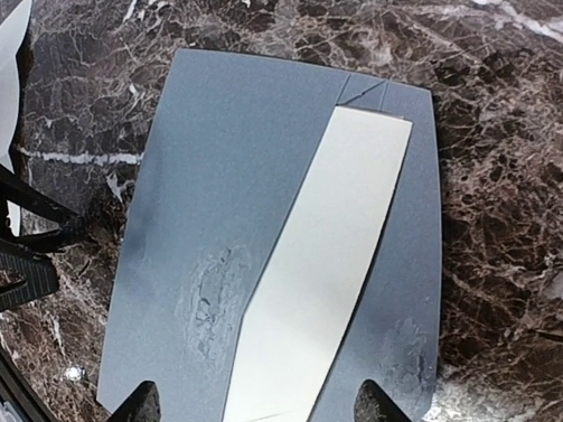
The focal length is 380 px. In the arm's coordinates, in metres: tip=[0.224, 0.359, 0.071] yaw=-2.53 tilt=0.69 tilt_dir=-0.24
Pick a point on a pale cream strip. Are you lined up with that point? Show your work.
Pale cream strip: pixel (317, 283)
Where the gripper would land if lowered straight down: (325, 345)
Offset right in the image: about -0.005 m
Offset up in the image: about 0.024 m
Image right, in the arm's axes = (cos(yaw), sin(yaw)) = (cos(-2.53), sin(-2.53)) = (-0.819, -0.574)
Image up, in the arm's axes = (-sin(yaw), cos(yaw)) = (0.574, -0.819)
Move = offset right * image right + offset up * image up = -0.005 * (-0.819, -0.574) + 0.024 * (0.574, -0.819) = (0.018, -0.017) m
New position = tip + move = (0.224, 0.359) + (0.018, -0.017) = (0.242, 0.342) m
Distance to move = sqrt(0.018^2 + (-0.017)^2) = 0.025 m
Lined up (within 0.02 m)? 0.025 >= 0.02, so no
